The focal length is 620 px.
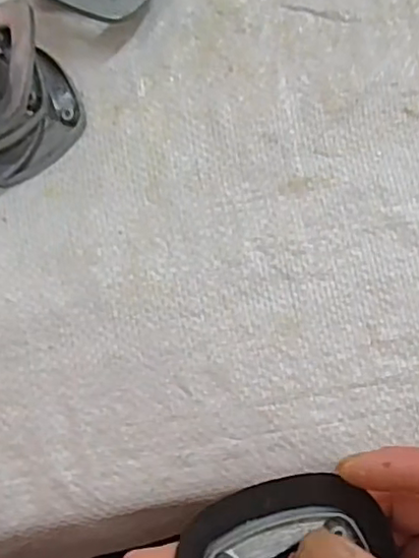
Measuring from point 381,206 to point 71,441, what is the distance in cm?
17.8

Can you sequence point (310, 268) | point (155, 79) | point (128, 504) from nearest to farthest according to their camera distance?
point (128, 504) → point (310, 268) → point (155, 79)

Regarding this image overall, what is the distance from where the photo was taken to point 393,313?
279 mm

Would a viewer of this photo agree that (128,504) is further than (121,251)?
No

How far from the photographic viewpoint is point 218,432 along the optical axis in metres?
0.265

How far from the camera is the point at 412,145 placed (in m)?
0.302

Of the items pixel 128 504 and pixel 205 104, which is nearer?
pixel 128 504

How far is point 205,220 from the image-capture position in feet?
0.969

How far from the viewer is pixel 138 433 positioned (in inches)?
10.51

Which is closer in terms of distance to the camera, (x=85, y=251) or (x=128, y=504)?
(x=128, y=504)

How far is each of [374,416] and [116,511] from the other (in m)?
0.122

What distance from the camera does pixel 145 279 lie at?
0.945ft

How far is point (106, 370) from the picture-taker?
27.5 cm

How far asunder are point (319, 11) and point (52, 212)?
6.35 inches

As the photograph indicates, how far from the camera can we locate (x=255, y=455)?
26.2cm

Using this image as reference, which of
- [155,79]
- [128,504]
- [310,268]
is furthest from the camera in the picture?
[155,79]

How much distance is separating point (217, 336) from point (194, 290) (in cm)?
2.4

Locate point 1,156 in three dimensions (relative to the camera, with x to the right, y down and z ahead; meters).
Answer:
(-0.093, -0.053, 0.295)

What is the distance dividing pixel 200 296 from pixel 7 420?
10.3 cm

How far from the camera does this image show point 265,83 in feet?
1.027

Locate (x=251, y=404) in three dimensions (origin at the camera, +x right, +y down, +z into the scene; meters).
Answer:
(0.019, 0.056, 0.268)

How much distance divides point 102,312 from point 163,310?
0.028 metres

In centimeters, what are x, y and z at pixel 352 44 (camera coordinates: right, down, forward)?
(6.9, -10.9, 31.8)
